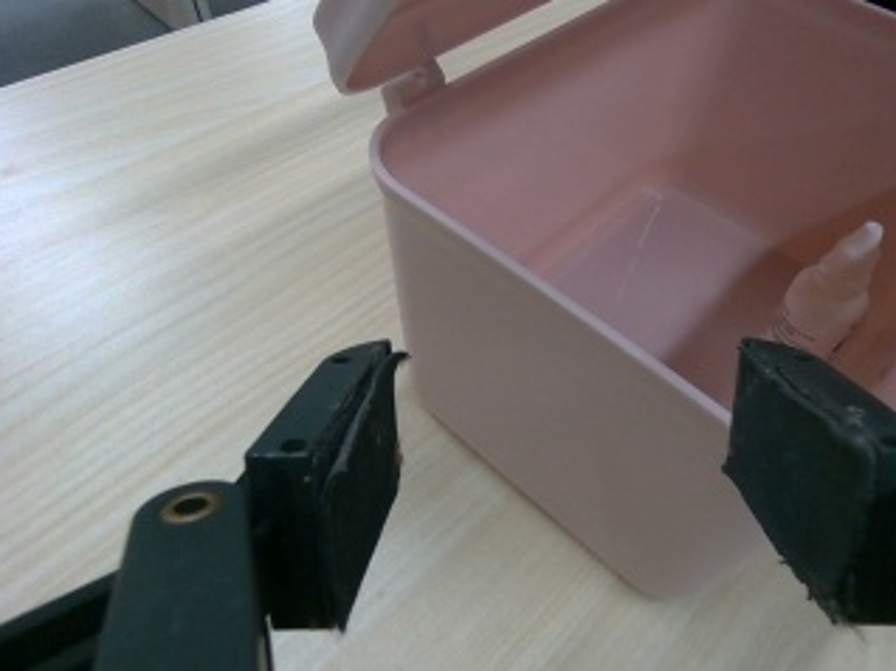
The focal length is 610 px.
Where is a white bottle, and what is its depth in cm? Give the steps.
Location: (826, 300)
Endpoints: (802, 271), (869, 302)
Apparent size = √((869 - 802)² + (302 - 271)²) = 74 px
Real size ≈ 2.9 cm
Distance = focal length · real size / apparent size = 610 · 2.9 / 74 = 23.9 cm
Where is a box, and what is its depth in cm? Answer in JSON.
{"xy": [621, 179], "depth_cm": 32.1}
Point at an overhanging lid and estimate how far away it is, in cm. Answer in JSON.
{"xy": [384, 35], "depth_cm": 16.1}
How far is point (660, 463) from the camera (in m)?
0.160
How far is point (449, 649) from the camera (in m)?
0.210
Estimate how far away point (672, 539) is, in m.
0.184
